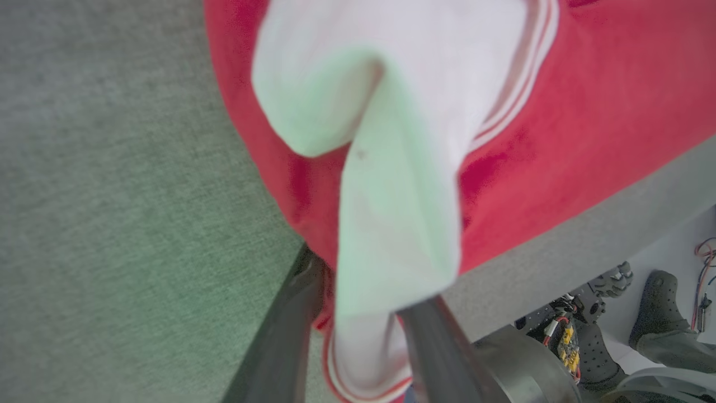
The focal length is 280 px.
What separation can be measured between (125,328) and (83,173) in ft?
0.19

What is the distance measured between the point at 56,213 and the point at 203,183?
4.8 cm

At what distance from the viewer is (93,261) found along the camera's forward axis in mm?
91

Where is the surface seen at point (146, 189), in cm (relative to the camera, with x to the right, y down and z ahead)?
(-7.0, -0.2, 9.0)

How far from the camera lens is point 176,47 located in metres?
0.08

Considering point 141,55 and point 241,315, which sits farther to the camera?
point 241,315

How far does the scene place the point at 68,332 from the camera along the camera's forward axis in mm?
95

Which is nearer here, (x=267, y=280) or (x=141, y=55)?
(x=141, y=55)

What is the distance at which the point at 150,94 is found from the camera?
84mm

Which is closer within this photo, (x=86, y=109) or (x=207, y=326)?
(x=86, y=109)

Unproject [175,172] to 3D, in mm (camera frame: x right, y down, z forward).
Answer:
(-61, -7, 90)

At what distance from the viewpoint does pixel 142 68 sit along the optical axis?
0.269 feet

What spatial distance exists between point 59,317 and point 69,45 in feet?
0.31

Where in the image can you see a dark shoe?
[658, 313]

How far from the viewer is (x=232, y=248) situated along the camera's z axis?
3.95 inches

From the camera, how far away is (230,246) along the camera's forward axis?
0.328 ft

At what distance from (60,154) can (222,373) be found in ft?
0.33

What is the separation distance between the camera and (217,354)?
0.11 meters
